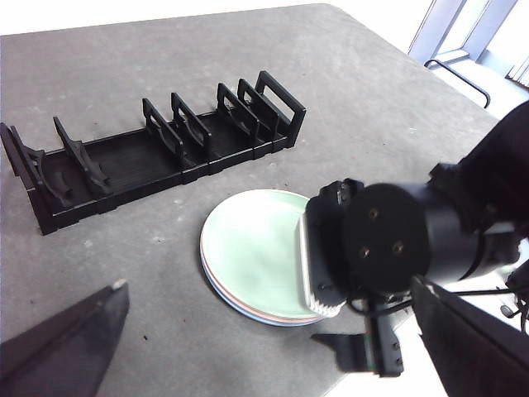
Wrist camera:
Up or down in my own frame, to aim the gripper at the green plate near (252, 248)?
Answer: down
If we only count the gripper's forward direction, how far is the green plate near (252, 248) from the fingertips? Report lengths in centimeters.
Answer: 33.5 centimeters
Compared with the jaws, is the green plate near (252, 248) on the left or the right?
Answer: left
